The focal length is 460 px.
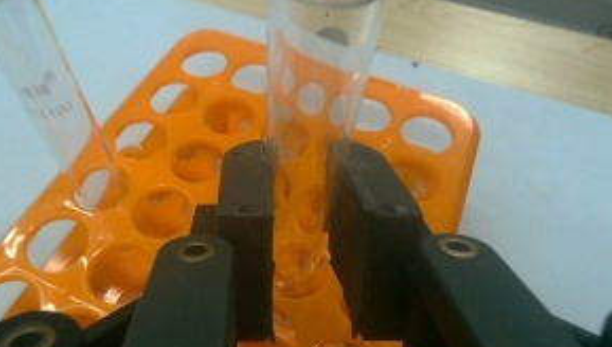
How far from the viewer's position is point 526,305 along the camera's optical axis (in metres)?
0.063

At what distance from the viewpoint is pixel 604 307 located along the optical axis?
187 mm

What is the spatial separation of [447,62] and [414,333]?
251 millimetres

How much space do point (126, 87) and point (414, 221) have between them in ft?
0.663

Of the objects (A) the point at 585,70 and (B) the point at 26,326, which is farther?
(A) the point at 585,70

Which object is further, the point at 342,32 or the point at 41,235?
the point at 41,235

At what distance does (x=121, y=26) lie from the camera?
0.880 ft

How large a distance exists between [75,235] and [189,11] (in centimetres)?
19.1

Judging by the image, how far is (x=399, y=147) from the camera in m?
0.163

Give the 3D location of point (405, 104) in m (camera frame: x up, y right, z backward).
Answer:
(0.026, 0.037, -0.176)

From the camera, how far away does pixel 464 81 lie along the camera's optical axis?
0.260 meters

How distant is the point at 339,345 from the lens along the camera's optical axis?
0.119 meters

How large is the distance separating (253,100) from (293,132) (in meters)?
0.098

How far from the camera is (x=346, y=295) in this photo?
0.089m

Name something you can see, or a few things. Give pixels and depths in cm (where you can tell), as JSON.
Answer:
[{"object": "orange rack", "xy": [411, 144], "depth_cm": 16.4}, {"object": "clear glass test tube", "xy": [327, 28]}]

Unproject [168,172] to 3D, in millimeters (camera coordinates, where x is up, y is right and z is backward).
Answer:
(0, -45, -148)

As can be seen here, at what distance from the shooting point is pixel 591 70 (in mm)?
305

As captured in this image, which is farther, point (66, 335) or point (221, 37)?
point (221, 37)
